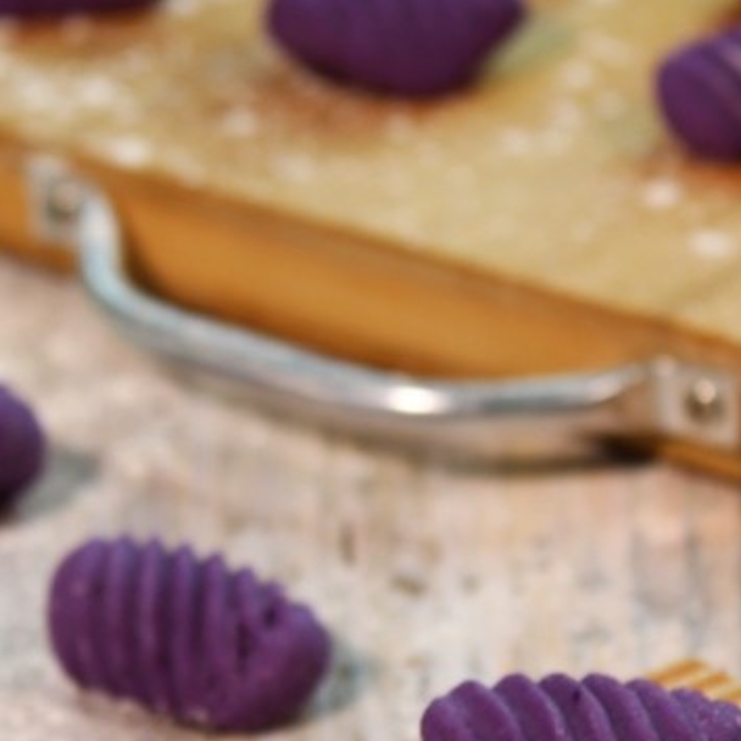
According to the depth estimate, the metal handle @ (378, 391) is 24 inches from the camera.
